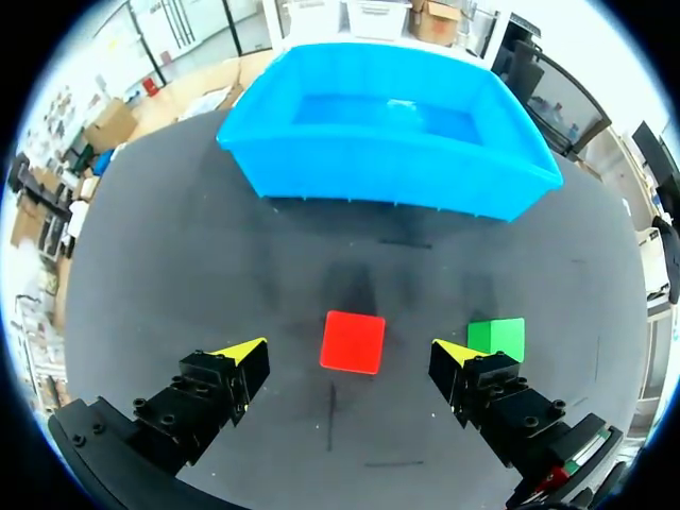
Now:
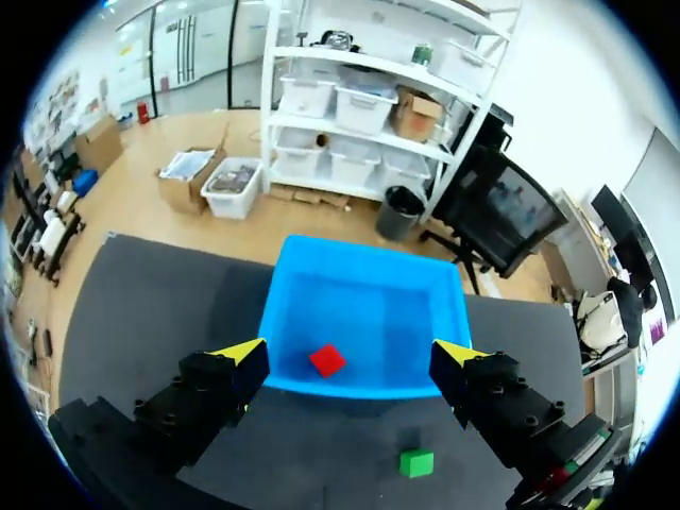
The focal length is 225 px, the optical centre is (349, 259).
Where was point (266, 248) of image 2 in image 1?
hidden
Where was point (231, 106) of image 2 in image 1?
[241, 54]
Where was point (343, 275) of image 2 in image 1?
[363, 88]
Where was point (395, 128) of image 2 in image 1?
[416, 34]
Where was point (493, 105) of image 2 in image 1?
[514, 15]
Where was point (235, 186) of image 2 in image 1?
hidden
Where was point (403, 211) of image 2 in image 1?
hidden
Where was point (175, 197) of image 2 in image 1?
hidden
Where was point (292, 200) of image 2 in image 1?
hidden
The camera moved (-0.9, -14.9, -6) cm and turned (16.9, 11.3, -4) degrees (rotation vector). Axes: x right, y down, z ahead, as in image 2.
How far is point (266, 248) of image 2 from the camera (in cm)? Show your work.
In image 1: hidden, so can't triangulate
Estimated depth: about 121.6 cm
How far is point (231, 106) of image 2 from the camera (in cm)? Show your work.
In image 1: (241, 54)
Lens distortion: too large to triangulate
Estimated depth: about 222.0 cm
